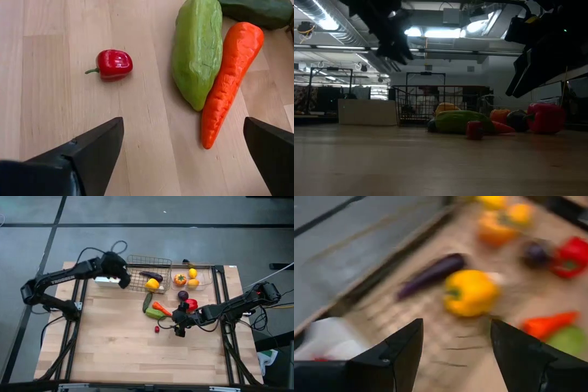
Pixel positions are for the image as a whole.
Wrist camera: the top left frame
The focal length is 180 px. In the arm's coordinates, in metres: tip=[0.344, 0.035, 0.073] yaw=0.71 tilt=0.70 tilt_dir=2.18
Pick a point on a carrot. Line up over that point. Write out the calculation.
Carrot: at (230, 82)
Going straight down, the gripper lands at: (170, 141)
Gap right in the picture ≈ 0.057 m
Gap up in the picture ≈ 0.055 m
Picture right, in the arm's axes = (cos(yaw), sin(yaw)) = (cos(0.71), sin(0.71)) = (0.758, 0.652)
Picture up, in the arm's axes = (-sin(yaw), cos(yaw)) = (-0.652, 0.758)
Move = gap right × picture right + gap up × picture up = 0.057 × (0.758, 0.652) + 0.055 × (-0.652, 0.758) = (0.007, 0.079) m
New position = tip + move = (0.344, 0.035) + (0.007, 0.079) = (0.351, 0.114) m
Distance to move = √(0.007² + 0.079²) = 0.079 m
Already lined up (within 0.02 m)? 0.079 ≥ 0.02, so no
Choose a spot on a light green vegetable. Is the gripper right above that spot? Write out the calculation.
Light green vegetable: at (197, 49)
Going straight down, the gripper lands at: (170, 141)
Gap right in the picture ≈ 0.021 m
Gap up in the picture ≈ 0.080 m
Picture right, in the arm's axes = (cos(yaw), sin(yaw)) = (cos(0.71), sin(0.71)) = (0.758, 0.652)
Picture up, in the arm's axes = (-sin(yaw), cos(yaw)) = (-0.652, 0.758)
Move = gap right × picture right + gap up × picture up = 0.021 × (0.758, 0.652) + 0.080 × (-0.652, 0.758) = (-0.036, 0.074) m
New position = tip + move = (0.344, 0.035) + (-0.036, 0.074) = (0.308, 0.109) m
Distance to move = √((-0.036)² + 0.074²) = 0.082 m
Lined up (within 0.02 m)? 0.082 ≥ 0.02, so no
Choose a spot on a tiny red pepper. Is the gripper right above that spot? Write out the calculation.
Tiny red pepper: at (114, 64)
Going straight down, the gripper lands at: (170, 141)
Gap right in the picture ≈ -0.058 m
Gap up in the picture ≈ 0.069 m
Picture right, in the arm's axes = (cos(yaw), sin(yaw)) = (cos(0.71), sin(0.71)) = (0.758, 0.652)
Picture up, in the arm's axes = (-sin(yaw), cos(yaw)) = (-0.652, 0.758)
Move = gap right × picture right + gap up × picture up = -0.058 × (0.758, 0.652) + 0.069 × (-0.652, 0.758) = (-0.089, 0.014) m
New position = tip + move = (0.344, 0.035) + (-0.089, 0.014) = (0.255, 0.049) m
Distance to move = √((-0.089)² + 0.014²) = 0.090 m
Lined up (within 0.02 m)? 0.090 ≥ 0.02, so no
